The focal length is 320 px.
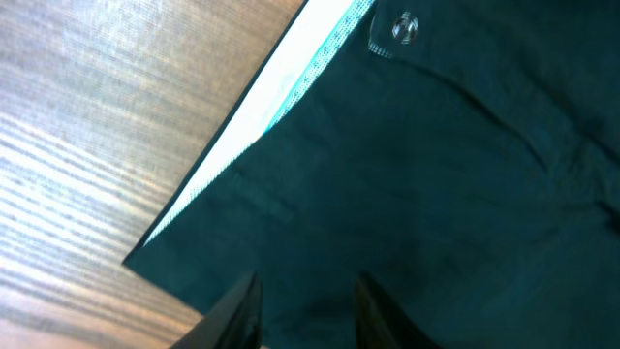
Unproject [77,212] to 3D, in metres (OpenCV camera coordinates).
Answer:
(-0.136, 0.022, 0.181)

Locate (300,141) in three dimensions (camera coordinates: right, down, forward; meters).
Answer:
(-0.006, -0.021, 0.191)

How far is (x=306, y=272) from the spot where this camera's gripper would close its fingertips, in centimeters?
12.4

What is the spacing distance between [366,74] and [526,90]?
0.365 feet

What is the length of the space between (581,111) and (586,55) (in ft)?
0.122

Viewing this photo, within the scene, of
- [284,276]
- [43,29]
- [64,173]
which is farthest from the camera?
[284,276]

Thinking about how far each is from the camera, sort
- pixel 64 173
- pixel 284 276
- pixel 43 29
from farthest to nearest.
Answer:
1. pixel 284 276
2. pixel 64 173
3. pixel 43 29

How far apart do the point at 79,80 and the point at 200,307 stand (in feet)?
0.506

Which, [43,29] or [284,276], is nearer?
[43,29]

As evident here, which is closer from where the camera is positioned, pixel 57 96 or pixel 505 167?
pixel 57 96

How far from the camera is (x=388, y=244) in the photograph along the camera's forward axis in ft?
0.728

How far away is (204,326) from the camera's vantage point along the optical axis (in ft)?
0.204

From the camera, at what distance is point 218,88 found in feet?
0.581

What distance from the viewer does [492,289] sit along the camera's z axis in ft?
0.828

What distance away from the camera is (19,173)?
170 millimetres

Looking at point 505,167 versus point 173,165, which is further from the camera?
point 505,167

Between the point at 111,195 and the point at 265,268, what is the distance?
0.103 m

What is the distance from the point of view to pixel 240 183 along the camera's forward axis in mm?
192

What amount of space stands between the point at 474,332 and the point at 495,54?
219mm

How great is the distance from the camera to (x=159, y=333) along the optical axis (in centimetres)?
21.4

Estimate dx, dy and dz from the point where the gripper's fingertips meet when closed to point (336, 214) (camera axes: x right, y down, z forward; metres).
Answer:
(0.018, -0.008, 0.112)

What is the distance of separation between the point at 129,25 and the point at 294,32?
86 millimetres

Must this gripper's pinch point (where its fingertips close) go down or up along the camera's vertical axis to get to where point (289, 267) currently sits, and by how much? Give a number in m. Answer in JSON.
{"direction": "down", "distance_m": 0.028}

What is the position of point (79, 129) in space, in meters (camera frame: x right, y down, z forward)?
(-0.125, -0.025, 0.169)

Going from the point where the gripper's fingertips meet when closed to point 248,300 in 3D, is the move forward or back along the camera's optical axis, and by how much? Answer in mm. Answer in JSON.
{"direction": "back", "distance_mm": 18}

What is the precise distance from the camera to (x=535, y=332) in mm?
278

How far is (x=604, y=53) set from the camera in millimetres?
209
